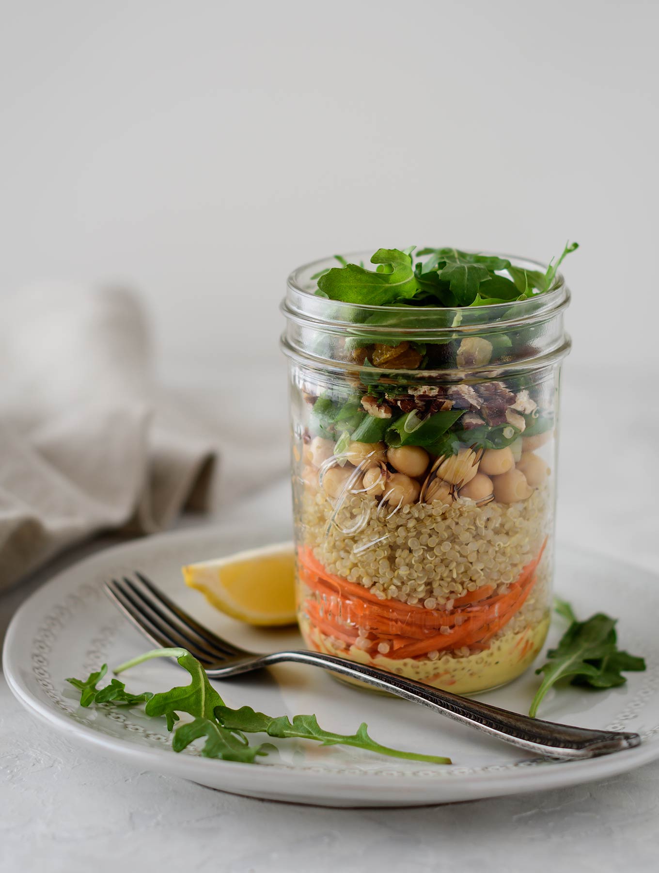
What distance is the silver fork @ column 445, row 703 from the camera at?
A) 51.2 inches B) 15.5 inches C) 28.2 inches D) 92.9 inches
B) 15.5 inches
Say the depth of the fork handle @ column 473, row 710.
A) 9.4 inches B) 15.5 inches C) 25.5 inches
B) 15.5 inches
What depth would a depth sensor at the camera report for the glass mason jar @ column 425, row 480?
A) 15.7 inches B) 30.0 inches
A) 15.7 inches
